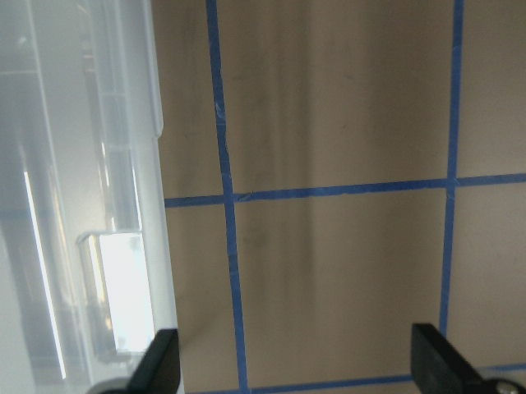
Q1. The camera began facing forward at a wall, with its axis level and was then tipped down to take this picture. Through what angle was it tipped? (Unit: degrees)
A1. 77°

